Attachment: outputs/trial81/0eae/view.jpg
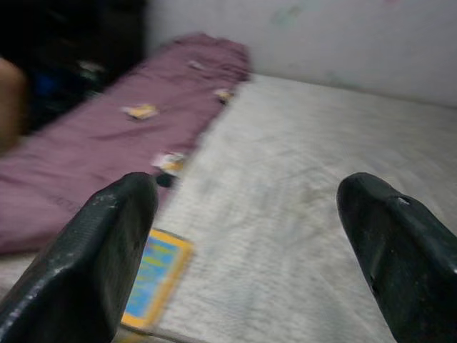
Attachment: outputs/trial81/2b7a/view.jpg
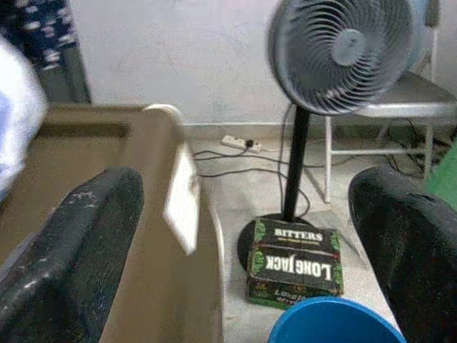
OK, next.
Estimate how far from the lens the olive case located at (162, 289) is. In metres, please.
Somewhere near 0.220 m.

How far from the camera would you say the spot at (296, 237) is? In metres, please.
Roughly 0.913 m.

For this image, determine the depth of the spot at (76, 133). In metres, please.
Maybe 0.304 m.

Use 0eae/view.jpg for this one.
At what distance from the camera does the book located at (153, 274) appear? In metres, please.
Roughly 0.477 m from the viewpoint.

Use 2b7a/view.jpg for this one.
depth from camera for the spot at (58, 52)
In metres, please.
That's 0.821 m.

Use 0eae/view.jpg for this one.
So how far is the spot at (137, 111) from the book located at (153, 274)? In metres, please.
It comes to 0.612 m.

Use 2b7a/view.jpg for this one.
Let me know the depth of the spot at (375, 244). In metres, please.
Roughly 0.087 m.

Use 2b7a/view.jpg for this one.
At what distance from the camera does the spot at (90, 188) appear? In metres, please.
Its depth is about 0.077 m.

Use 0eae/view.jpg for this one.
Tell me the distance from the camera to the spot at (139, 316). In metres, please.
The camera is 0.426 m from the spot at (139, 316).

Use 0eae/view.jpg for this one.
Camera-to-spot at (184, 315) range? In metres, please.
0.444 m or so.

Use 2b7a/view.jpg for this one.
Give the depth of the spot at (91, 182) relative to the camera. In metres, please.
I'd estimate 0.080 m.

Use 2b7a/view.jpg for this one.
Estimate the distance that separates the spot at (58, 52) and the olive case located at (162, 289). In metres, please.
I'd say 0.804 m.

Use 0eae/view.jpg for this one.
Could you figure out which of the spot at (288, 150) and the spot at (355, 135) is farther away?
That's the spot at (355, 135).

